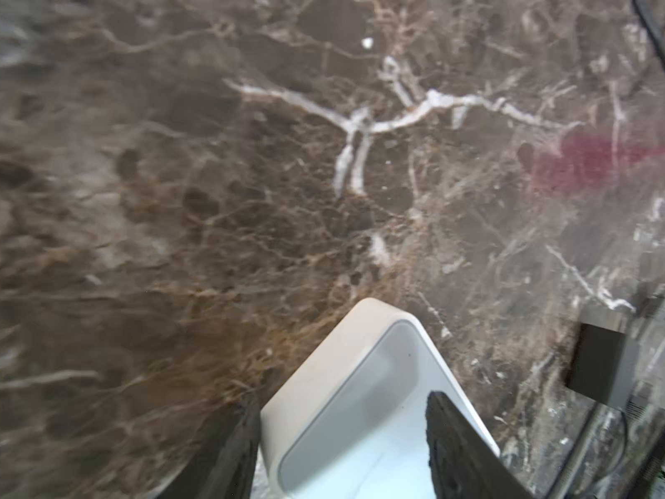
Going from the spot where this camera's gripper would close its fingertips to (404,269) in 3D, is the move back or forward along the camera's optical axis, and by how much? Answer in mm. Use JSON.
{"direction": "forward", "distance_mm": 33}

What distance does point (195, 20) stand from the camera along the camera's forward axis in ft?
0.28

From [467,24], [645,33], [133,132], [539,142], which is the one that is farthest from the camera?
[645,33]

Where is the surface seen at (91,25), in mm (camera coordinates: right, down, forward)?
(-62, -54, 75)

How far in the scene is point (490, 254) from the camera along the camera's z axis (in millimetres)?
152

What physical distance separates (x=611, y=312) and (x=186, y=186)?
0.32 meters

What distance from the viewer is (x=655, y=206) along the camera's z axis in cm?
25.3

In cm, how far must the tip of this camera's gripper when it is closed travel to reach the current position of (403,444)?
3.0

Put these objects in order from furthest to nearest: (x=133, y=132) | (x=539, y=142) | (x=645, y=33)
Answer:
(x=645, y=33)
(x=539, y=142)
(x=133, y=132)

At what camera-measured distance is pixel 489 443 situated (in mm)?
127

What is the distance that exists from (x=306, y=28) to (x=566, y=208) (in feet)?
0.64

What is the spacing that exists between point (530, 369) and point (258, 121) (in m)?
0.21

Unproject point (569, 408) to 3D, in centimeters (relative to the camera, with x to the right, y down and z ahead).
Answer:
(18.6, 11.6, 21.1)

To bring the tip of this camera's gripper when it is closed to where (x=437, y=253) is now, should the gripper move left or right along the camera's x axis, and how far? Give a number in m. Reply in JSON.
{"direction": "right", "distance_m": 0.049}

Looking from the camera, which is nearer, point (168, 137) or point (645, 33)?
point (168, 137)

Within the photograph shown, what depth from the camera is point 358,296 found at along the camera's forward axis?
0.383 feet

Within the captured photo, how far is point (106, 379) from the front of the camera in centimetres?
8.2

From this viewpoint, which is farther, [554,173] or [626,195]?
[626,195]

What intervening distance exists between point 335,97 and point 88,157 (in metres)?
0.08

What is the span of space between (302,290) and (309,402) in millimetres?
35

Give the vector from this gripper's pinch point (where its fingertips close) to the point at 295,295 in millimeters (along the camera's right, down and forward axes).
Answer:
(-16, -35, 11)

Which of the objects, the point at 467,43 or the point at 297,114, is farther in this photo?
the point at 467,43

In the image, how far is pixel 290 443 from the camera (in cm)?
8.5

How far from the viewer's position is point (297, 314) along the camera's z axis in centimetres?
10.6

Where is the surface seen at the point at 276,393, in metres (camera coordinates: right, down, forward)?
(-0.021, 0.050, 0.105)

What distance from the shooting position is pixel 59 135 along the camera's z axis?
0.07 metres

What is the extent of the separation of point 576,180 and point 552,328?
0.10 metres
